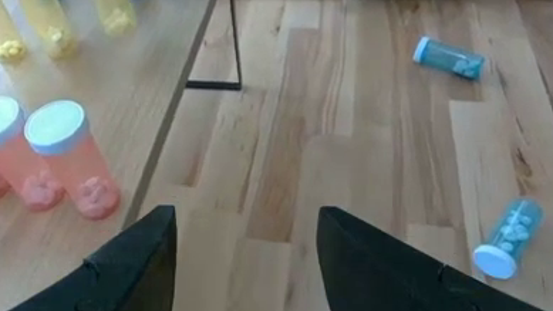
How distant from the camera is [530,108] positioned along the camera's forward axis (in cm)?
46.0

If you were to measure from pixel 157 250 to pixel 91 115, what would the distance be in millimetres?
216

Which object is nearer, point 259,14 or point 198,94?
point 198,94

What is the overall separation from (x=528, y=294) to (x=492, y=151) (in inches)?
5.16

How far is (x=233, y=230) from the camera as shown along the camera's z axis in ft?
1.257

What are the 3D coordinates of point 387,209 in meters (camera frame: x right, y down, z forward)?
(0.089, 0.044, 0.394)

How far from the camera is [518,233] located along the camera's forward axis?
0.357 metres

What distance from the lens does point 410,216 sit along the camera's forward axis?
0.388 metres

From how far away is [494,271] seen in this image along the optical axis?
34.7 centimetres

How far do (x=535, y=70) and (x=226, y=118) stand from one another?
31.0cm

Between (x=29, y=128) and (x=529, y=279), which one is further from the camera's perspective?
(x=529, y=279)

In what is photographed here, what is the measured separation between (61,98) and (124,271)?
0.810 ft

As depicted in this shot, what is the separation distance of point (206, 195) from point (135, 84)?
5.81 inches

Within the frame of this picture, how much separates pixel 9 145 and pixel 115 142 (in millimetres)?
71

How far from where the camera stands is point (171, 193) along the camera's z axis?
16.08 inches

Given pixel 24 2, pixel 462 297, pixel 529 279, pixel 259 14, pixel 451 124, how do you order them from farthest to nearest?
1. pixel 259 14
2. pixel 451 124
3. pixel 529 279
4. pixel 24 2
5. pixel 462 297

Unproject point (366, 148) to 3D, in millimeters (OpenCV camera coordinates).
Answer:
(80, -7, 436)

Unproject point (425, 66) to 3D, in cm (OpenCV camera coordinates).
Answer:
(15.4, -9.4, 50.4)

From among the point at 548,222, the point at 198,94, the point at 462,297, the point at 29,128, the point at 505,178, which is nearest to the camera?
the point at 462,297

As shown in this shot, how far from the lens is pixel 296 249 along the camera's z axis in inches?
14.63

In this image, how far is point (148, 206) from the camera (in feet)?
1.312

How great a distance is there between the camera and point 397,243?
8.9 cm

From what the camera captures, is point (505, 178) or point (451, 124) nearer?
point (505, 178)
